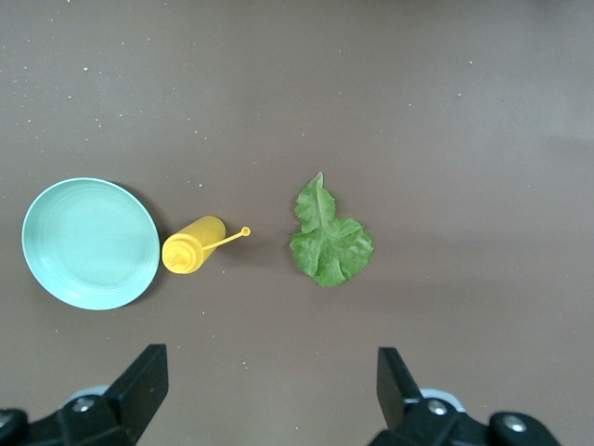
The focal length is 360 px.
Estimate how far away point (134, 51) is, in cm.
49.7
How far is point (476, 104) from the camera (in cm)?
51.7
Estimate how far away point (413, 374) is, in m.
0.59
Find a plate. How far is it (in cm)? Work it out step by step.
Position in the image: (91, 251)
Opposite edges: (22, 243), (159, 243)
Apparent span = 159 - 22 = 137 px
Actual span ~ 19.7 cm
Depth = focal length * actual span / apparent span = 360 * 19.7 / 137 = 51.8 cm
